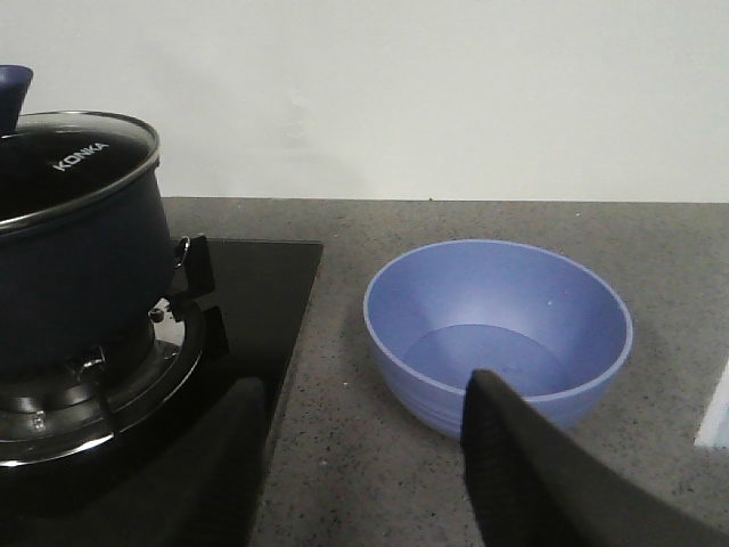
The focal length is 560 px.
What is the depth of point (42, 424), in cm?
33.1
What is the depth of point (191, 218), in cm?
58.4
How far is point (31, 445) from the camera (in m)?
0.322
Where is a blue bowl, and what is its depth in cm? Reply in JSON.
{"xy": [498, 331], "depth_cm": 39.8}
